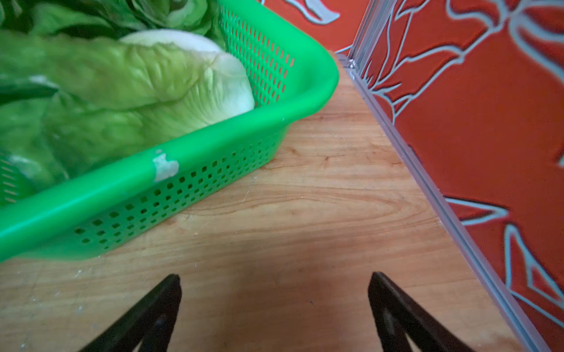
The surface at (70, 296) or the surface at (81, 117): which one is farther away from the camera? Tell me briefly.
My answer is the surface at (70, 296).
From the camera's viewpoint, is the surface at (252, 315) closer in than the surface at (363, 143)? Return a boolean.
true
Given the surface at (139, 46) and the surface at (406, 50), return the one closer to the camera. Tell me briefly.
The surface at (139, 46) is nearer.
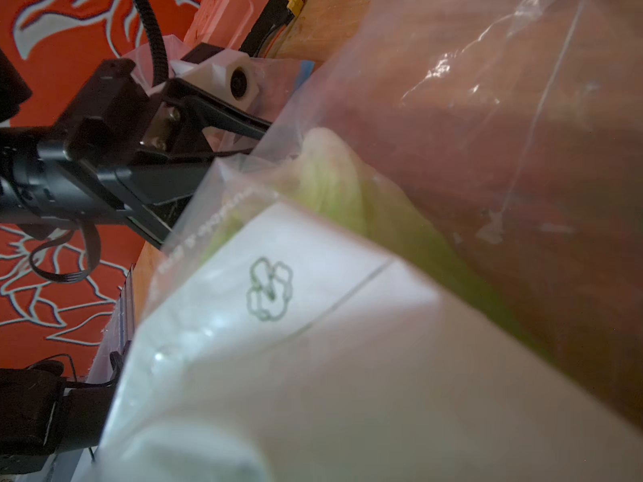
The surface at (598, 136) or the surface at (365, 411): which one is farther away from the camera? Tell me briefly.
My answer is the surface at (598, 136).
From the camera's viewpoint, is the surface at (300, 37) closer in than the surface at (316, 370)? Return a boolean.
false
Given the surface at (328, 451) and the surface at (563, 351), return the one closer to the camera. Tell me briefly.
The surface at (328, 451) is nearer.
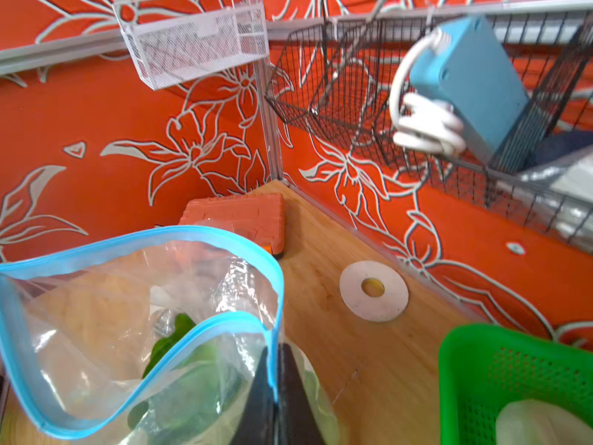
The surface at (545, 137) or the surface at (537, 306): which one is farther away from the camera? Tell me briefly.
My answer is the surface at (537, 306).
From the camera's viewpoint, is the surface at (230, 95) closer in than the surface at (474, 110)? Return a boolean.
false
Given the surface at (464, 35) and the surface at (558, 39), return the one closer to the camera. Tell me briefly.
The surface at (464, 35) is nearer.
